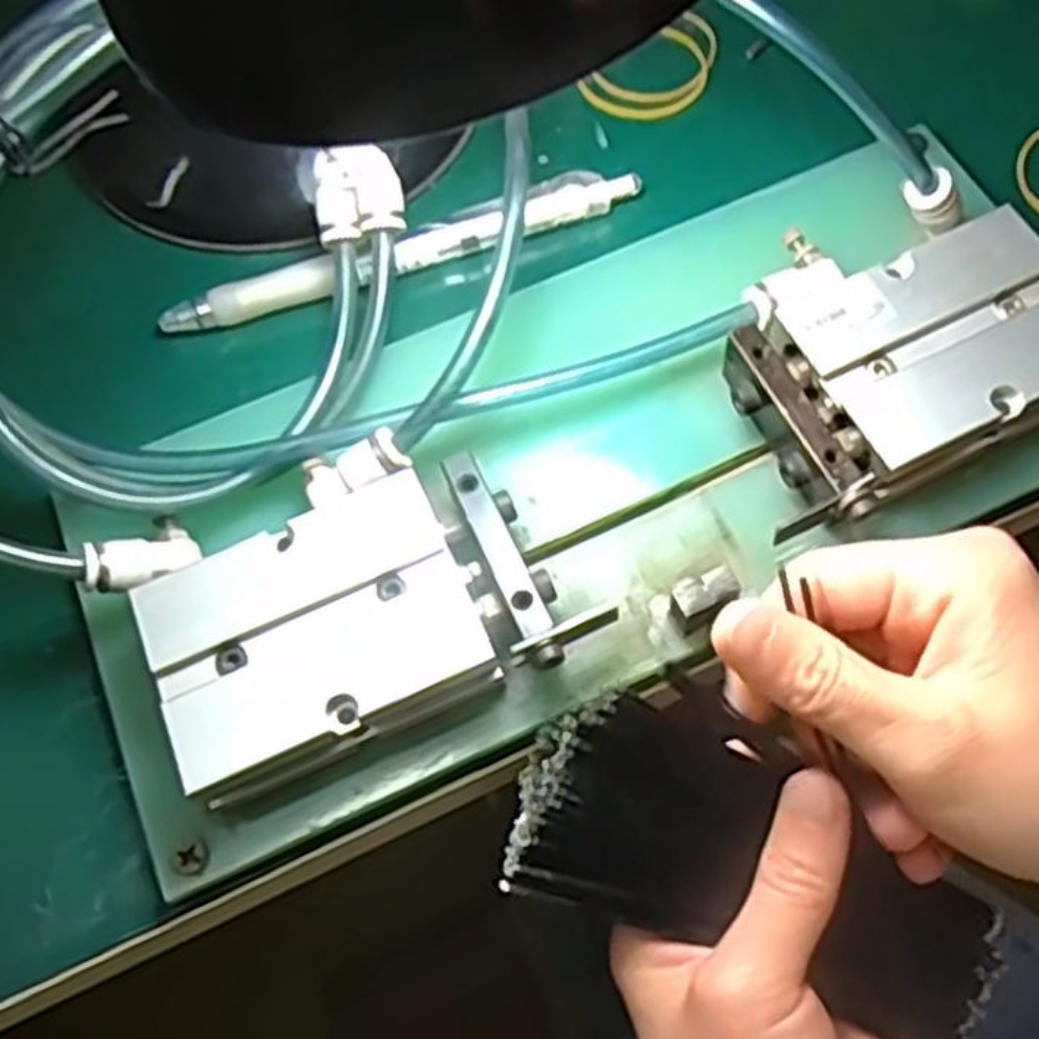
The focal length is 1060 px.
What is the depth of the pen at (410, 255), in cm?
31.8
